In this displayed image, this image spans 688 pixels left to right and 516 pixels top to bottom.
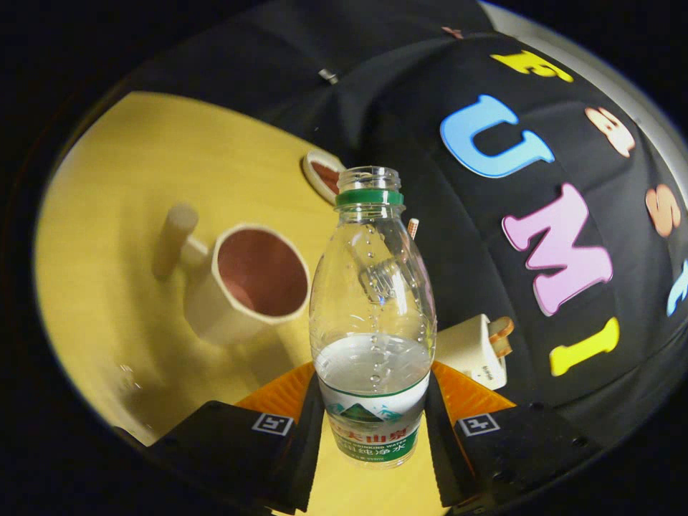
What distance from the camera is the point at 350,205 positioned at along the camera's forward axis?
0.101 metres

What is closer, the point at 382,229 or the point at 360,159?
the point at 382,229

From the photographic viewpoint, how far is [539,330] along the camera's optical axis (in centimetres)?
46.6

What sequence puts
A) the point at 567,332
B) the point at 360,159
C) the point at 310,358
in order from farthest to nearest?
the point at 360,159, the point at 567,332, the point at 310,358

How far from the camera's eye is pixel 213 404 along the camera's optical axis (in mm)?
69

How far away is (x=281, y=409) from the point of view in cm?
8.1

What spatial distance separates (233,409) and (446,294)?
0.647m

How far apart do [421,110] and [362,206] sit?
793mm

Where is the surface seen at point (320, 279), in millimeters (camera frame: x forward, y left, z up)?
(104, 11, -11)

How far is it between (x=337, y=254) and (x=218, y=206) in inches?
10.33

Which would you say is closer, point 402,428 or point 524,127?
point 402,428

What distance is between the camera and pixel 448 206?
1.982ft

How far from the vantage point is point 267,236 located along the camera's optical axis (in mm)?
171

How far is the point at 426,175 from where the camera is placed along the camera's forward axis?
633mm

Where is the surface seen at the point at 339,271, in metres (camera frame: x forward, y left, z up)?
(0.098, 0.002, -0.006)

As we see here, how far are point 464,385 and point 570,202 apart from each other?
691 mm

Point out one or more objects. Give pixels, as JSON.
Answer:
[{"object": "yellow table", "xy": [127, 185]}, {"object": "round coaster", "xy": [322, 176]}, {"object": "clear plastic bottle", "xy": [372, 316]}, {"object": "cream cup", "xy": [250, 284]}]

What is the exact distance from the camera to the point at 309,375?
4.64 inches
